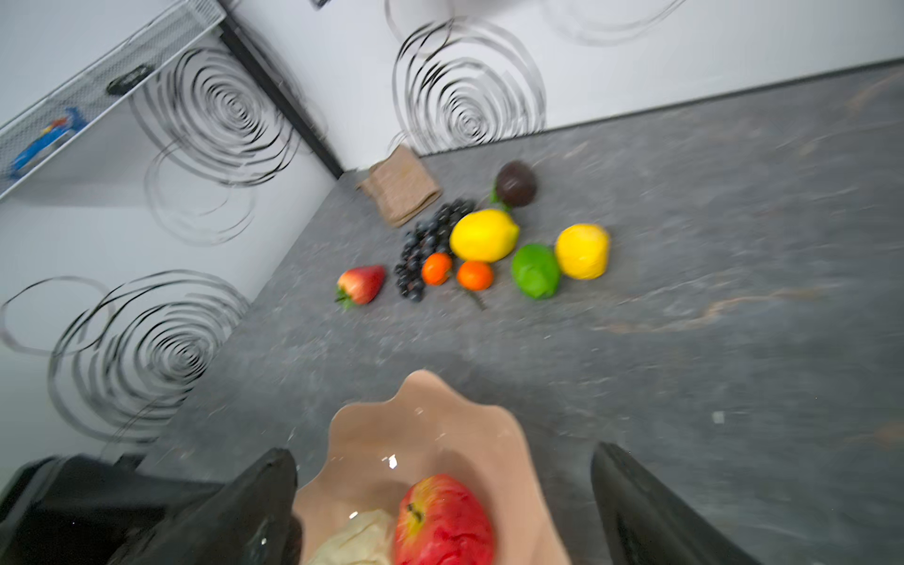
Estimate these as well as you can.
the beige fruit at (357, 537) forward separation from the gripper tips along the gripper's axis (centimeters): 7.2
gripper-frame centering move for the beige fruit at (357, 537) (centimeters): left by 6.2 and down by 18.6
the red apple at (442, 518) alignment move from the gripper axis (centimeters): right by 0.2 and down by 14.8
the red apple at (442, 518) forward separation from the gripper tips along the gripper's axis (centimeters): 6.3
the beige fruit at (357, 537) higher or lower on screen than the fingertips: lower
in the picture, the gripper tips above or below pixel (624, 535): above
